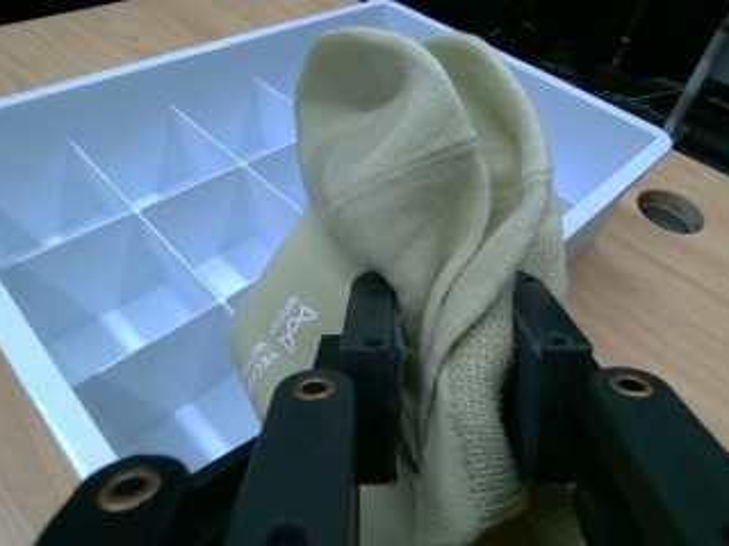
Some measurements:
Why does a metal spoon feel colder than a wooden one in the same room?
Metal conducts heat away from your hand faster than wood does.
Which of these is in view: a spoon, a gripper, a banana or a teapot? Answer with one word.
Gripper
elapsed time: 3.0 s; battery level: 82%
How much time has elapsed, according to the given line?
3.0 s
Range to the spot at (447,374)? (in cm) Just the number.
8.0
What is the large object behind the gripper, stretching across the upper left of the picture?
It is a pale bluish-white tray divided into compartments.
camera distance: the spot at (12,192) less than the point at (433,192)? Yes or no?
no
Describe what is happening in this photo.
A black two-fingered gripper is holding a pale yellow-green knitted item that looks like folded socks with a label attached. Behind it, a pale divided tray with empty compartments sits on a wood-look table. The background beyond the table is dark.
